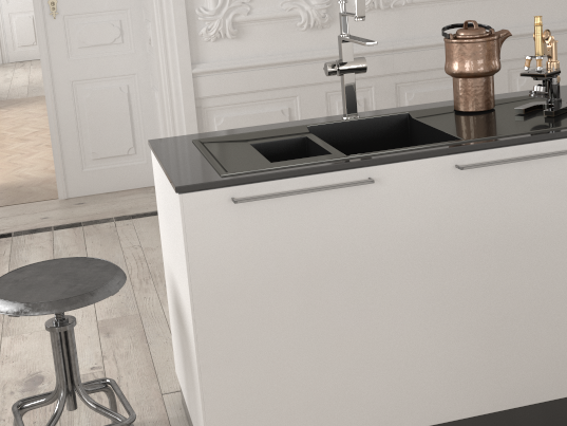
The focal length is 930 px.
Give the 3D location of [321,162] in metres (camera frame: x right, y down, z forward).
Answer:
(0.10, -0.13, 2.45)

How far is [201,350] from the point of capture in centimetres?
246

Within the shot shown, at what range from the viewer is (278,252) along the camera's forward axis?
2443mm

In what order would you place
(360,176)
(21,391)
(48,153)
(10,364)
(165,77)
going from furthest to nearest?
(48,153)
(165,77)
(10,364)
(21,391)
(360,176)

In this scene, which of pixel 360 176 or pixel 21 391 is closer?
pixel 360 176

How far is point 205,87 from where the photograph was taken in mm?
5219

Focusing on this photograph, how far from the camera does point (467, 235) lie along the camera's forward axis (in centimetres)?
257

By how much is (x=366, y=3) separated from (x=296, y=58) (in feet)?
1.71

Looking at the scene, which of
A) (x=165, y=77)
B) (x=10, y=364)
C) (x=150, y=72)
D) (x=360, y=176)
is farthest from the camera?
(x=150, y=72)

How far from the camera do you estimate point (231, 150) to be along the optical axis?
269cm

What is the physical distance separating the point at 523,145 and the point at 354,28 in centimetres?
298

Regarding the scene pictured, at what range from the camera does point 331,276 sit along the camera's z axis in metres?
2.50

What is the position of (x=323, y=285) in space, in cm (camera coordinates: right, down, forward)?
(11, 19, 250)

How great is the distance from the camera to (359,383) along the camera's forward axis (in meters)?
2.60

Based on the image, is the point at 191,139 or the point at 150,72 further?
the point at 150,72

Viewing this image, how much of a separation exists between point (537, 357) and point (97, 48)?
3698mm

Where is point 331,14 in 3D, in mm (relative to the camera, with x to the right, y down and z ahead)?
(275, -1146, 5316)

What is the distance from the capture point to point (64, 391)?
2.74 m

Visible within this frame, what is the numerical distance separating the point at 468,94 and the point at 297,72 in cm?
251

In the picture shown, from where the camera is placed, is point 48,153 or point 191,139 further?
point 48,153

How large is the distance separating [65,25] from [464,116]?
3324mm

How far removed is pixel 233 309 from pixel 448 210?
2.07ft

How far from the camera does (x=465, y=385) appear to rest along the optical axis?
8.81 feet
